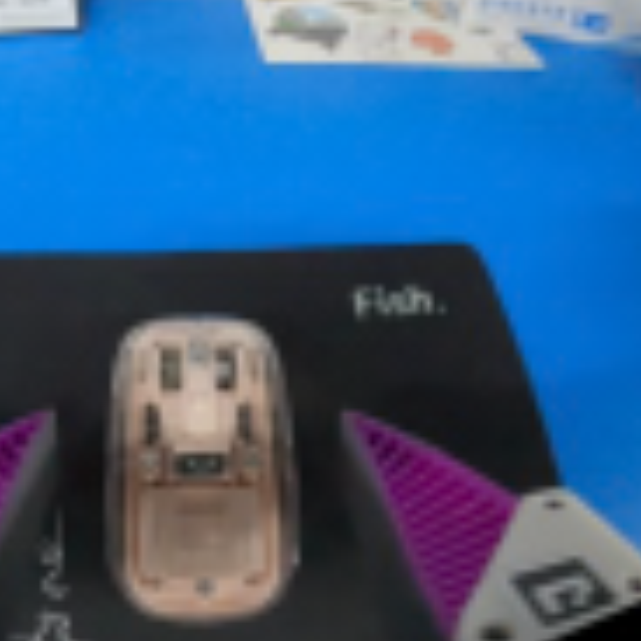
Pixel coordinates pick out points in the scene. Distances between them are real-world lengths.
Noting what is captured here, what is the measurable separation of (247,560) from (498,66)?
14.18 inches

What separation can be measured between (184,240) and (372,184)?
10.2 cm

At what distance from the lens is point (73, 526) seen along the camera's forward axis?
0.617ft

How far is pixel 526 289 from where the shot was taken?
28.4 cm

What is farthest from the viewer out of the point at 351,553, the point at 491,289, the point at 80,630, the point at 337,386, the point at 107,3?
the point at 107,3

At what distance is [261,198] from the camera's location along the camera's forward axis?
288 millimetres

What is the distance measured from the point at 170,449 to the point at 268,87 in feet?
0.760

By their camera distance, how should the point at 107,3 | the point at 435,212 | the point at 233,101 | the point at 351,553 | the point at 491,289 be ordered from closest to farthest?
the point at 351,553
the point at 491,289
the point at 435,212
the point at 233,101
the point at 107,3

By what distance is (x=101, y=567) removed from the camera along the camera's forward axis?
0.183m

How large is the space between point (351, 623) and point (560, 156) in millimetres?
287

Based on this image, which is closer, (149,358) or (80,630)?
(80,630)

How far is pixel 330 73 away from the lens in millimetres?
355

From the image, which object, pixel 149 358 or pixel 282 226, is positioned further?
pixel 282 226

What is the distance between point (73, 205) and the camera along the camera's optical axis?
0.265 meters

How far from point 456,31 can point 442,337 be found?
270 mm

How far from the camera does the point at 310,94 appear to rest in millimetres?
341

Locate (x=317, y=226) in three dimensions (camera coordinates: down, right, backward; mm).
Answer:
(-44, -1, -284)

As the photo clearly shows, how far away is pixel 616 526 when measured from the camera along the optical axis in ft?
0.732

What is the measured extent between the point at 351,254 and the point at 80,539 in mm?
166

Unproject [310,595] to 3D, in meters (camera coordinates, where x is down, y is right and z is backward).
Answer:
(0.094, 0.001, -0.191)

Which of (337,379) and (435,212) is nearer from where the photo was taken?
(337,379)

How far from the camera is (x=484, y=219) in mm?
305

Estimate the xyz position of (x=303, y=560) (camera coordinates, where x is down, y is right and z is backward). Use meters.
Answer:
(0.083, -0.002, -0.198)
